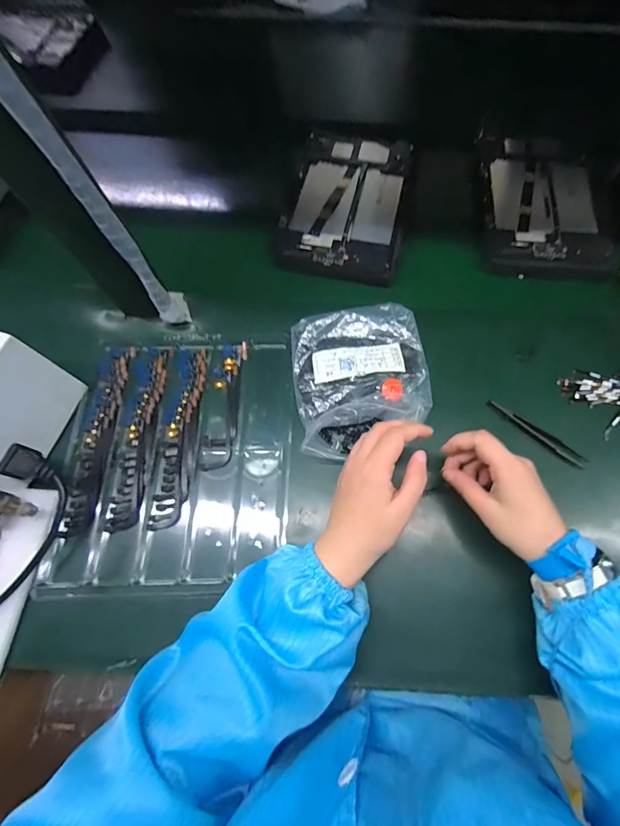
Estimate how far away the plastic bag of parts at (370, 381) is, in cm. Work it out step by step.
Opposite edges: (345, 309), (344, 460)
Actual size ≈ 16.2 cm
Apparent size = √((345 − 344)² + (460 − 309)²) = 151 px
Focal length ≈ 390 px
Distance from the camera = focal length × actual size / apparent size = 390 × 16.2 / 151 = 41.8 cm
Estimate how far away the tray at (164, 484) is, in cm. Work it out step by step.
Opposite edges: (63, 469), (288, 469)
Actual size ≈ 23.2 cm
Apparent size = 288 − 63 = 225 px
Distance from the camera = focal length × actual size / apparent size = 390 × 23.2 / 225 = 40.2 cm
